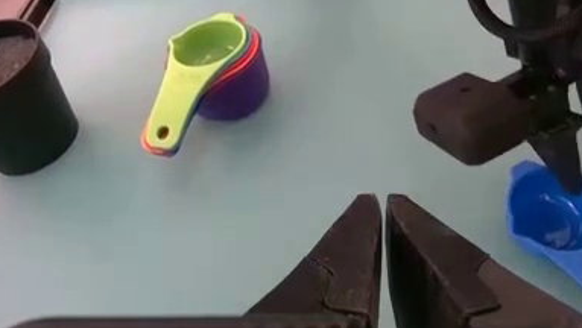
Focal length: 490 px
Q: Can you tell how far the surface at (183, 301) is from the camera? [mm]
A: Seen from the camera, the surface at (183, 301) lies at a depth of 351 millimeters.
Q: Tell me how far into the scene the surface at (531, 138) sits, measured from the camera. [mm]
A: The surface at (531, 138) lies at roughly 252 millimeters from the camera.
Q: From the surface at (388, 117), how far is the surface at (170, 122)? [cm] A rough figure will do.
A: Going straight from the surface at (388, 117) to the surface at (170, 122) covers 17 centimeters.
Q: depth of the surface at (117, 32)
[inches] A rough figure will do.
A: Measured from the camera, the surface at (117, 32) is 23 inches away.
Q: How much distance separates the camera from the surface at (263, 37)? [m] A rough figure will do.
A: The range from the camera to the surface at (263, 37) is 0.51 meters.
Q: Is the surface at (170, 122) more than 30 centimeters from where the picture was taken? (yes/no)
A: yes
